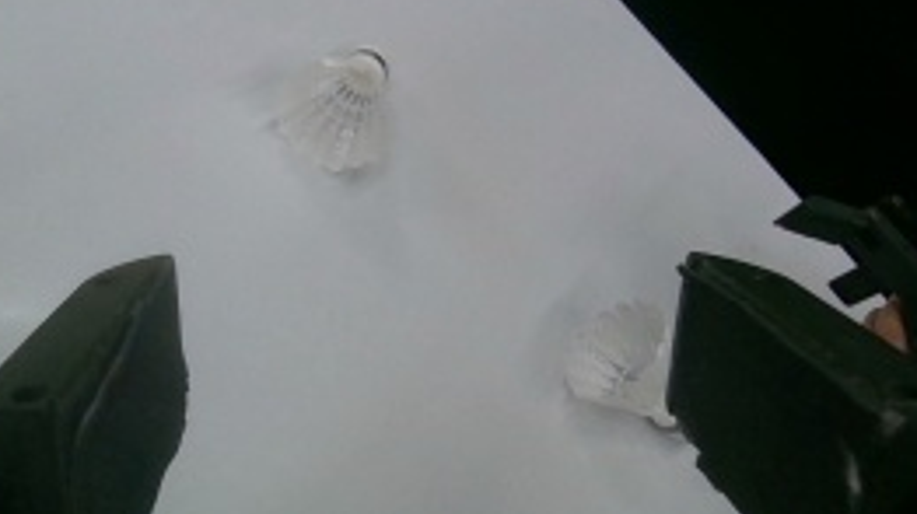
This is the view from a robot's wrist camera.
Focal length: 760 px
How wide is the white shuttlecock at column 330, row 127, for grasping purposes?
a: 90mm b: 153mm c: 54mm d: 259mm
c
